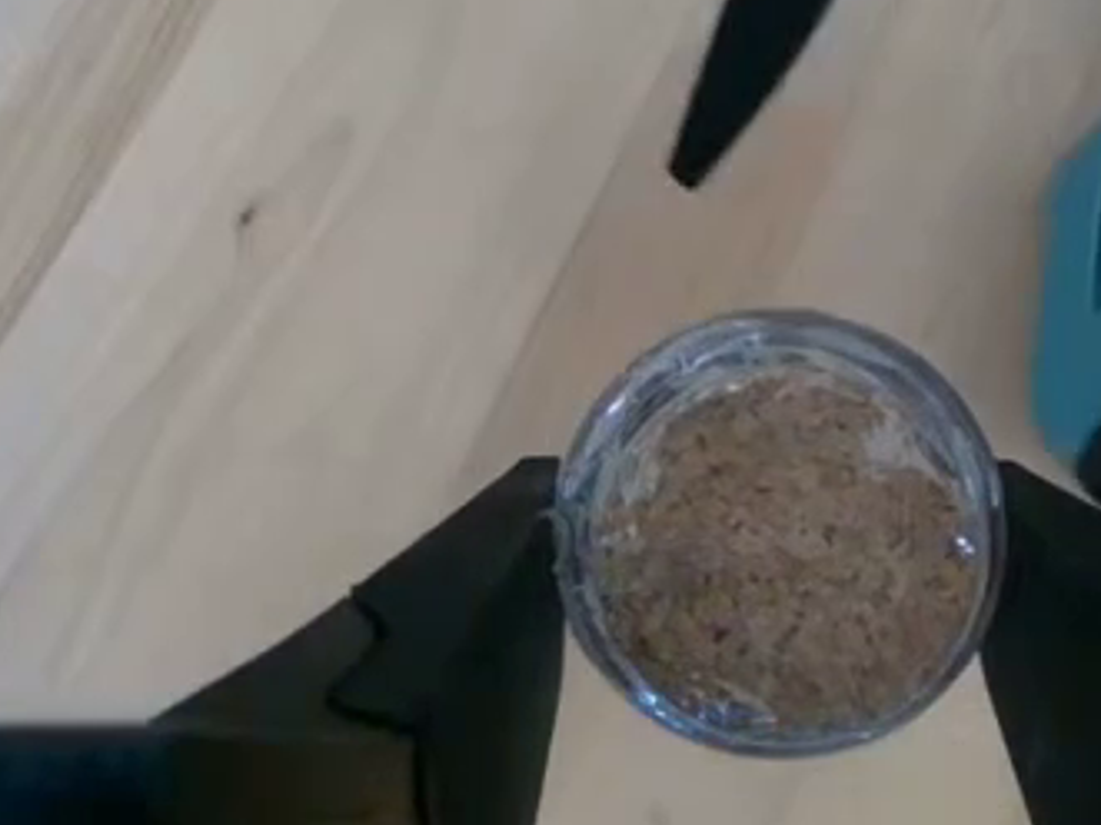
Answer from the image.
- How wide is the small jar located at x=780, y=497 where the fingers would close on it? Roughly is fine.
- Around 36 mm
